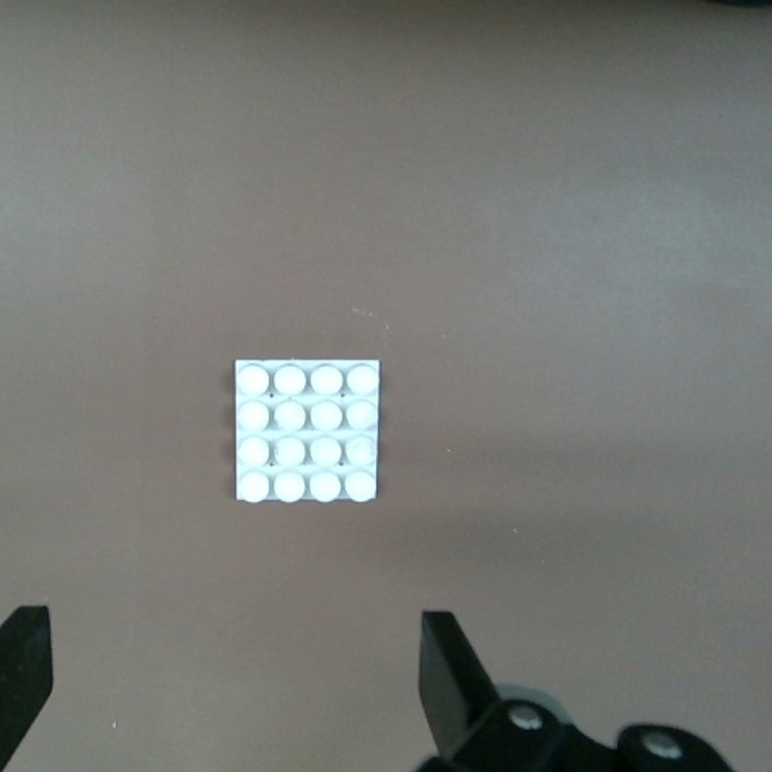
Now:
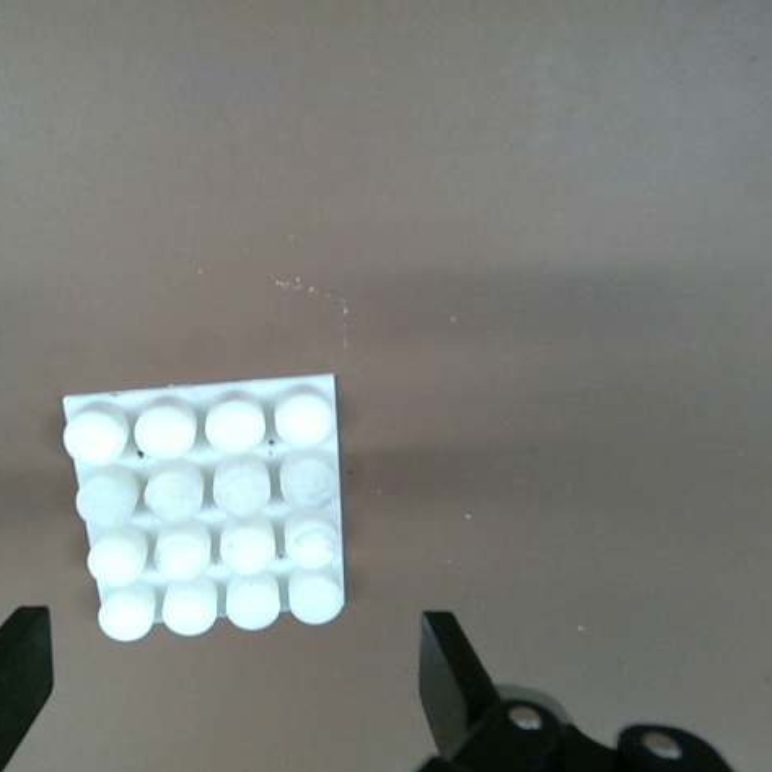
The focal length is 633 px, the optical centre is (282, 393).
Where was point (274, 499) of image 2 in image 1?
[343, 423]
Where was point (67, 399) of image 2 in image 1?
[237, 361]
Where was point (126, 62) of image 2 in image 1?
[291, 198]
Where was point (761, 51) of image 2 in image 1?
[598, 215]
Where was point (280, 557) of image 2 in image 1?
[342, 460]
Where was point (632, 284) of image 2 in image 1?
[539, 324]
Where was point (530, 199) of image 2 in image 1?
[484, 276]
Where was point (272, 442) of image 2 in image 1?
[343, 393]
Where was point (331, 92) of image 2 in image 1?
[387, 218]
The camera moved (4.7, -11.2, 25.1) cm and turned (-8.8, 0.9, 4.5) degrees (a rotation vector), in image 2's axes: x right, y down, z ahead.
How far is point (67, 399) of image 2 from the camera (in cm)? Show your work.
Match in image 1: (237, 361)
Lens distortion: small
With the camera's turn undone = (237, 361) rotated by (8.8, -0.9, -4.5) degrees = (220, 266)
Parallax in x = 220 - 67 = 153 px
Pixels from centre = 220 - 282 = -62 px
Depth = (focal length * move right - pixels from centre * move ahead) / parallax = (633 * 4.7 - (-62) * 25.1) / 153 = (2975.1 - (-1556.2)) / 153 = 4531.3 / 153 = 29.6 cm
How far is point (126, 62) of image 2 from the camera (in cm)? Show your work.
Match in image 1: (291, 198)
Lens distortion: small
With the camera's turn undone = (291, 198) rotated by (8.8, -0.9, -4.5) degrees = (261, 86)
Parallax in x = 261 - 126 = 135 px
Pixels from centre = 261 - 282 = -21 px
Depth = (focal length * move right - pixels from centre * move ahead) / parallax = (633 * 4.7 - (-21) * 25.1) / 135 = (2975.1 - (-527.1)) / 135 = 3502.2 / 135 = 25.9 cm
